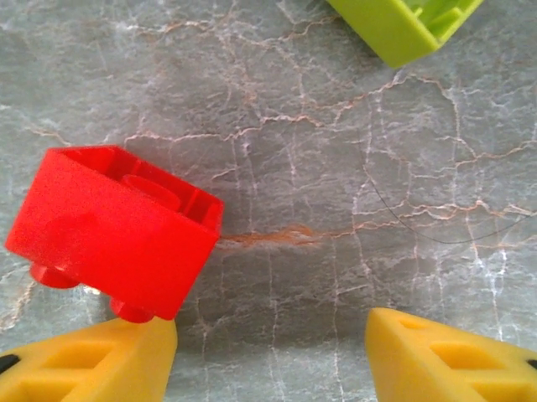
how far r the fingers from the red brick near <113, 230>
Distance from the claw tips to the red brick near <113, 230> is estimated at 57mm.
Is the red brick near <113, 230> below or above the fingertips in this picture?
In the picture, the red brick near <113, 230> is above the fingertips.
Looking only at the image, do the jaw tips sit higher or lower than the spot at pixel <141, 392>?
The jaw tips are higher in the image.
